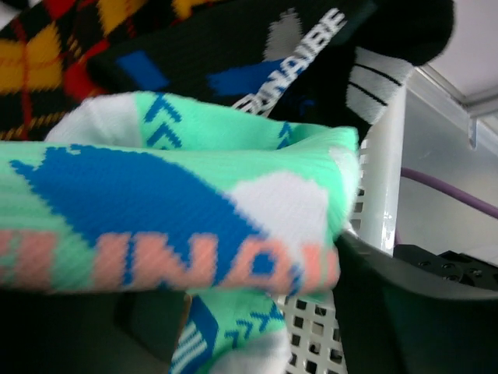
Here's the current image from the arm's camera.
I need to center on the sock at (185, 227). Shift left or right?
Left
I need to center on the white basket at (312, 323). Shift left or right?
Right
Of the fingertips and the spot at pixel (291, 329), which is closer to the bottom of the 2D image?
The spot at pixel (291, 329)
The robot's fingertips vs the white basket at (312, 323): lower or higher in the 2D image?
Higher
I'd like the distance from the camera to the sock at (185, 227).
2.8 inches
